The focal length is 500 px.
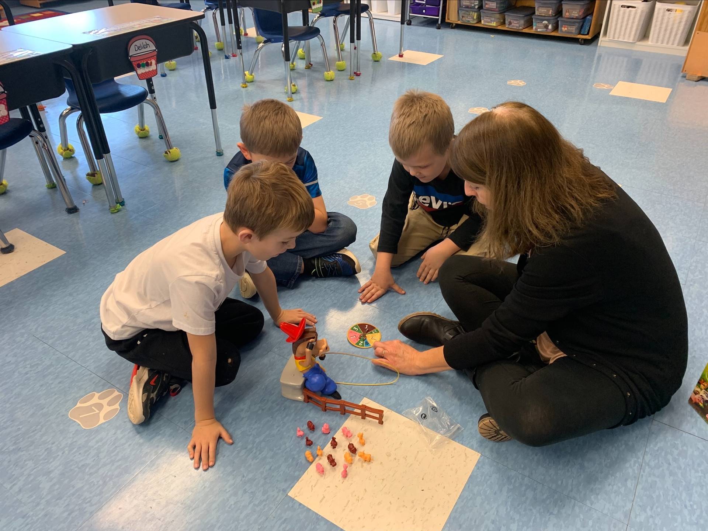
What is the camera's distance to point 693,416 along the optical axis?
1.10 metres

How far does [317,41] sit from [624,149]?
8.59ft

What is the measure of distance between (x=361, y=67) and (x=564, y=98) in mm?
1377

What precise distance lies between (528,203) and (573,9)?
374 cm

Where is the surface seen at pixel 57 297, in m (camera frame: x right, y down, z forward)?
(-0.86, 0.09, 1.45)

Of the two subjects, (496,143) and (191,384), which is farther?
(191,384)

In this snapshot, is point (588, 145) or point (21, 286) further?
point (588, 145)

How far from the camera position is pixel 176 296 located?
36.9 inches

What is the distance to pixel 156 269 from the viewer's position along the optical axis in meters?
0.98

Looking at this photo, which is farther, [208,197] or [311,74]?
[311,74]

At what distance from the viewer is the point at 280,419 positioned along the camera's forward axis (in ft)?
3.61

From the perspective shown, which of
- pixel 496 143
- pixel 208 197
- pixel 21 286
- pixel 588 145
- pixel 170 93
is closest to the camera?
pixel 496 143

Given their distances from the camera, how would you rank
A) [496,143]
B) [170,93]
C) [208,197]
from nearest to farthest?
[496,143] → [208,197] → [170,93]

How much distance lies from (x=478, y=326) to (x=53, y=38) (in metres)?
1.73

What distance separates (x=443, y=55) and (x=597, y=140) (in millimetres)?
1695

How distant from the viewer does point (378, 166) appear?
2168 mm

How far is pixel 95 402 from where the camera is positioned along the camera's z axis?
3.74 ft

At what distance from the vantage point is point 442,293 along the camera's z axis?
1.29m

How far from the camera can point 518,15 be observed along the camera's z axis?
402 cm

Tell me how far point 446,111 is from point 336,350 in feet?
2.16

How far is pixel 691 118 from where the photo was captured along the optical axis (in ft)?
8.58

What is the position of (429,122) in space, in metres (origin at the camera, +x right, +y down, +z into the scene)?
(0.18, -0.34, 1.20)

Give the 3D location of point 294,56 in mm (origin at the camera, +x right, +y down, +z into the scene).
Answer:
(-407, -1427, 3412)
